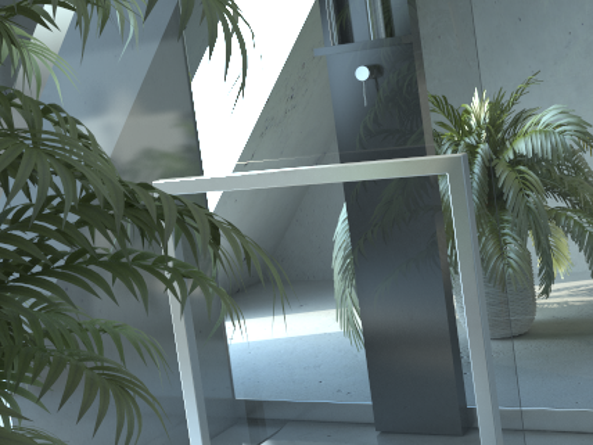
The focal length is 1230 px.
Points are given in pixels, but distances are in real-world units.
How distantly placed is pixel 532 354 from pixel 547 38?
0.82 metres

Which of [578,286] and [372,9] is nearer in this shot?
[372,9]

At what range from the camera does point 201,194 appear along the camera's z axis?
2.51 metres

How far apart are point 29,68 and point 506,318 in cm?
98

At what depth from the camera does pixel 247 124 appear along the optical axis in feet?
7.97

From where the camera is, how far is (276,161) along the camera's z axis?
7.92 feet

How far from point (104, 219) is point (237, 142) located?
1.18 m

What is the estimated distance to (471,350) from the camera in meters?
2.16

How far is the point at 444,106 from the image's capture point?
2241mm

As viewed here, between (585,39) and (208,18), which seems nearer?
(208,18)

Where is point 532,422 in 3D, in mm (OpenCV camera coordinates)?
(614, 523, 3353)

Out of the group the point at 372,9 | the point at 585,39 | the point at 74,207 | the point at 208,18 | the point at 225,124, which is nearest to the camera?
the point at 208,18

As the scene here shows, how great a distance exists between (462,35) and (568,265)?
119 cm

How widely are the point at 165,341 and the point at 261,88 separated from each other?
0.60 m

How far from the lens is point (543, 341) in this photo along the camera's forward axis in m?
3.30

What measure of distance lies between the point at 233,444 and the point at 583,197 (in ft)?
3.83

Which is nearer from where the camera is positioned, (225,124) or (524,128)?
(225,124)

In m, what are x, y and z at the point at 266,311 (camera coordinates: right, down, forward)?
(-0.06, 0.18, 2.48)

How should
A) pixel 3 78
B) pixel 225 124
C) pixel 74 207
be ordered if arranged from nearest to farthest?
pixel 74 207, pixel 225 124, pixel 3 78

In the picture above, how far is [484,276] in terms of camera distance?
2.27 m

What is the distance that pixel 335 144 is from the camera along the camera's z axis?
235cm

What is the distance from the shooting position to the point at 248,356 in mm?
2524

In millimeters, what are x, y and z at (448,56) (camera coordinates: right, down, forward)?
(267, -296, 2220)
